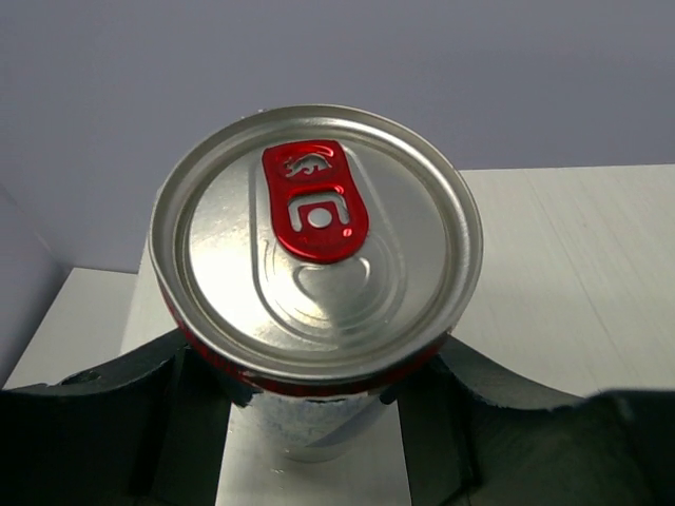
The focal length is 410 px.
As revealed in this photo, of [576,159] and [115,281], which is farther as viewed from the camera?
[115,281]

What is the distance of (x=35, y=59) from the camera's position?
14.07 inches

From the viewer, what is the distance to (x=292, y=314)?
8.0 centimetres

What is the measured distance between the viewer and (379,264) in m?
0.086

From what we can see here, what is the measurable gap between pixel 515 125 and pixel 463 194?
31.7cm

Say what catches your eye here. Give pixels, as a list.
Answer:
- red ring-pull [316, 242]

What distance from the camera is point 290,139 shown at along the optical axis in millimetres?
102

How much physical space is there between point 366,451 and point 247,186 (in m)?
0.125

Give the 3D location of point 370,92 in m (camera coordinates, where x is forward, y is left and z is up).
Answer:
(0.350, -0.030, 0.139)

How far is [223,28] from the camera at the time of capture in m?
0.320

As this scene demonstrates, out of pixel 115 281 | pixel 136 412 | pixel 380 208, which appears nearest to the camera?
pixel 136 412

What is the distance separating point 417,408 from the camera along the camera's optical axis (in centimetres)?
10.4

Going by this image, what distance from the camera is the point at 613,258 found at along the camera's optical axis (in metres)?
0.231

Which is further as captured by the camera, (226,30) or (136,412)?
(226,30)

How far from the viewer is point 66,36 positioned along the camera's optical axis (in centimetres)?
33.7

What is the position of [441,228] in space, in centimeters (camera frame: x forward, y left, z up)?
(9.1, -2.3, 0.6)

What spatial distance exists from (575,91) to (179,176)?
35.0 cm

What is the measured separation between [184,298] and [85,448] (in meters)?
0.031
